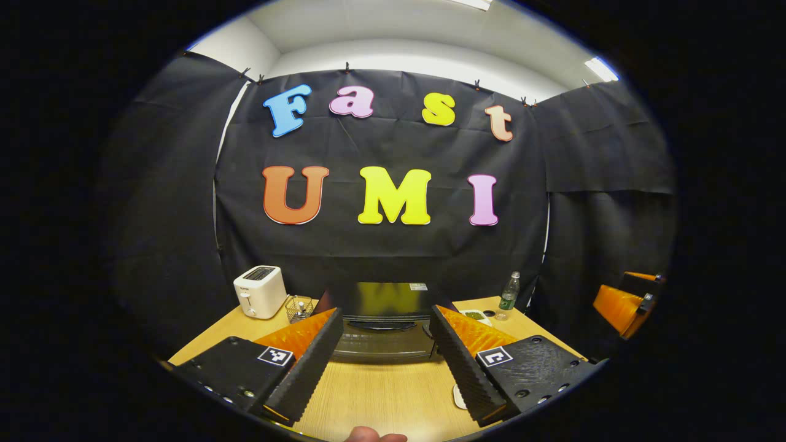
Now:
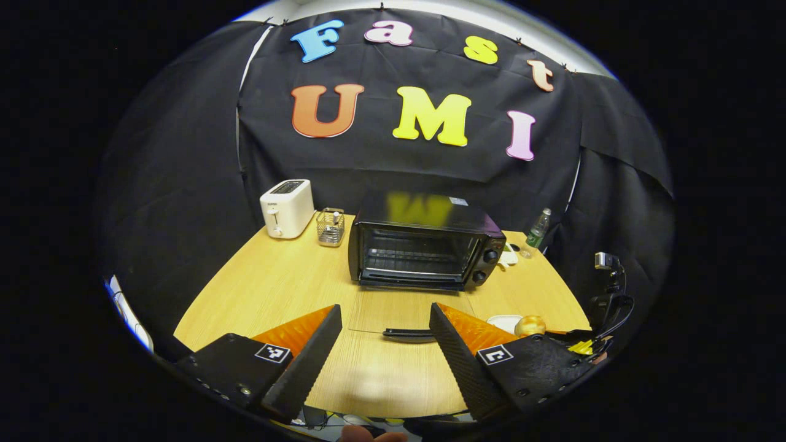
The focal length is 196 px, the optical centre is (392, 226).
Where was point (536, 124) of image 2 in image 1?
[497, 184]
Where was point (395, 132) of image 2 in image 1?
[360, 218]
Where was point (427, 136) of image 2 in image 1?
[391, 219]
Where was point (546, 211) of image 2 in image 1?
[515, 275]
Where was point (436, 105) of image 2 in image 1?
[397, 185]
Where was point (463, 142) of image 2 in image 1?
[426, 220]
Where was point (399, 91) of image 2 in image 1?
[362, 172]
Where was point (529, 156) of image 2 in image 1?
[493, 220]
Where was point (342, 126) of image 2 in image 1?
[310, 213]
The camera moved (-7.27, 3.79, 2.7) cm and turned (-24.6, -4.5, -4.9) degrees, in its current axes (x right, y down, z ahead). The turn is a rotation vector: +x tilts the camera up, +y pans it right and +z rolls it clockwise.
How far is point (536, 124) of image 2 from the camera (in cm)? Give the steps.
In image 1: (497, 184)
Lens distortion: too large to triangulate
Estimated depth ≈ 61.8 cm
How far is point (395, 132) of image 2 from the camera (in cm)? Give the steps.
In image 1: (360, 218)
Lens distortion: too large to triangulate
Estimated depth ≈ 74.1 cm
